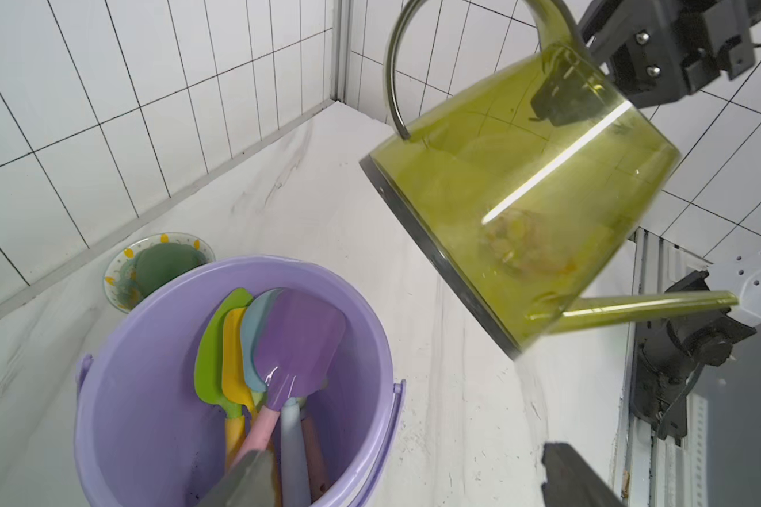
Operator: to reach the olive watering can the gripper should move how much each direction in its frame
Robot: 0.056 m to the right, 0.032 m up, 0.105 m forward
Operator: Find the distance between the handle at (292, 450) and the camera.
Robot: ~0.347 m
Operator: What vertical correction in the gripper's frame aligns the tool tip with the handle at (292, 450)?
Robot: 0.224 m down
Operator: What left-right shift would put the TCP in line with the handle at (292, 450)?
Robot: 0.091 m to the left
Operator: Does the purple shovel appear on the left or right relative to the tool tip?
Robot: left
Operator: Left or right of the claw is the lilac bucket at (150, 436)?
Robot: left
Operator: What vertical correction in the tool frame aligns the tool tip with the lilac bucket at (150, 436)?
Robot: 0.171 m down
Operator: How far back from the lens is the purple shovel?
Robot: ~0.346 m
